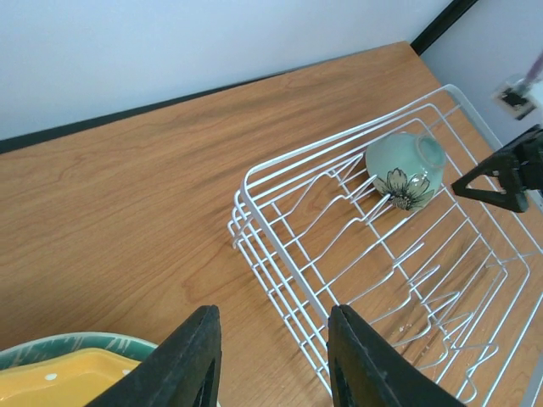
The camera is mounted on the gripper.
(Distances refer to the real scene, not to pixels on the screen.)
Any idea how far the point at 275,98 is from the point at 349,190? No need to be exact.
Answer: 167 mm.
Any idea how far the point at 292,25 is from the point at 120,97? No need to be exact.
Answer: 234 mm.
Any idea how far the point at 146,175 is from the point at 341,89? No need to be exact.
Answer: 359 mm.
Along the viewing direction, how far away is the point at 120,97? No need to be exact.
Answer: 362 mm.
